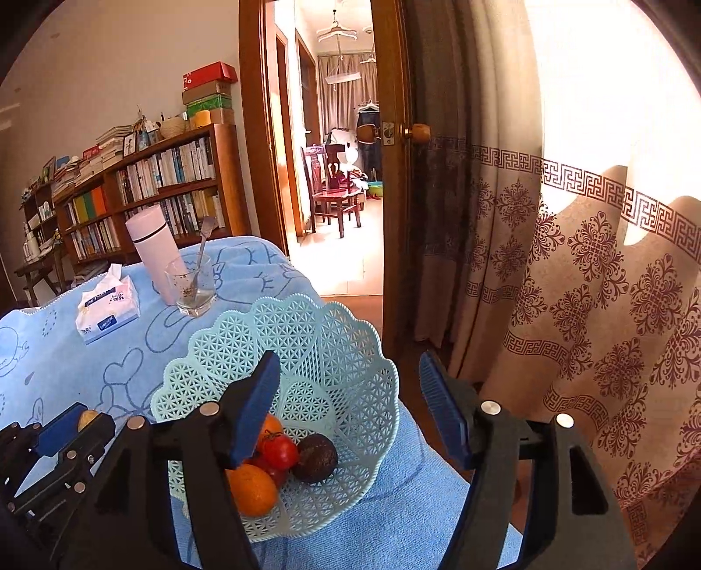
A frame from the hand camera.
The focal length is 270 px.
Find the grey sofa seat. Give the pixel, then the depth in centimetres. This photo doesn't show any grey sofa seat.
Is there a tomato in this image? Yep
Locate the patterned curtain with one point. [570, 307]
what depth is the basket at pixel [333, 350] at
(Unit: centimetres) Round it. Looks like 24 cm.
